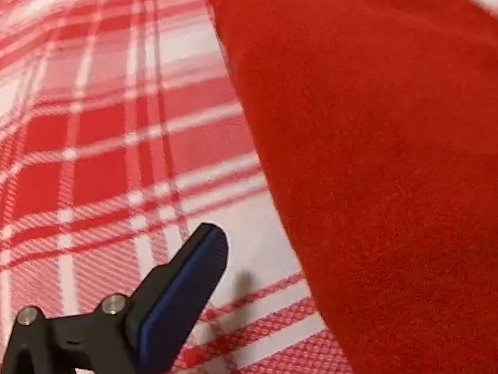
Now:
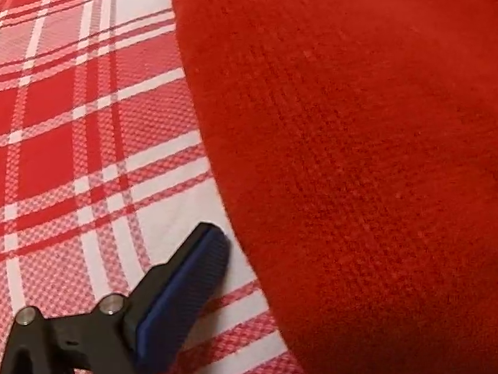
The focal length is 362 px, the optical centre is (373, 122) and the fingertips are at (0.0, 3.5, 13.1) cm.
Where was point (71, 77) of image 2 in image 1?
[122, 108]
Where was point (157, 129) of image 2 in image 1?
[205, 155]
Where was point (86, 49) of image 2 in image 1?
[134, 84]
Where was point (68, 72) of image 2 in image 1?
[118, 103]
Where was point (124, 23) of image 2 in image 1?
[168, 64]
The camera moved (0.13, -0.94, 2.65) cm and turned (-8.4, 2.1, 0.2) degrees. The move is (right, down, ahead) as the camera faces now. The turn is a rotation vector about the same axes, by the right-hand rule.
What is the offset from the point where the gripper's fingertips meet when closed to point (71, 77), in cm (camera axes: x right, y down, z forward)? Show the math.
Same point in image 1: (122, 108)
Lens distortion: too large to triangulate
Depth by eye ≈ 12.3 cm
Right of the camera ≈ -14.0 cm
Down from the camera ≈ -2.1 cm
Offset = (right, down, depth) - fingertips = (-14.0, -2.1, 12.3) - (0.0, 3.5, 13.1) = (-14.0, -5.6, -0.8) cm
Between the fingers? no
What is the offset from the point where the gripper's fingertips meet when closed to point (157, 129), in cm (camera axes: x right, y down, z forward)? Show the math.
Same point in image 1: (205, 155)
Lens distortion: too large to triangulate
Depth by eye ≈ 12.0 cm
Right of the camera ≈ -8.2 cm
Down from the camera ≈ 0.3 cm
Offset = (right, down, depth) - fingertips = (-8.2, 0.3, 12.0) - (0.0, 3.5, 13.1) = (-8.2, -3.2, -1.1) cm
Between the fingers? no
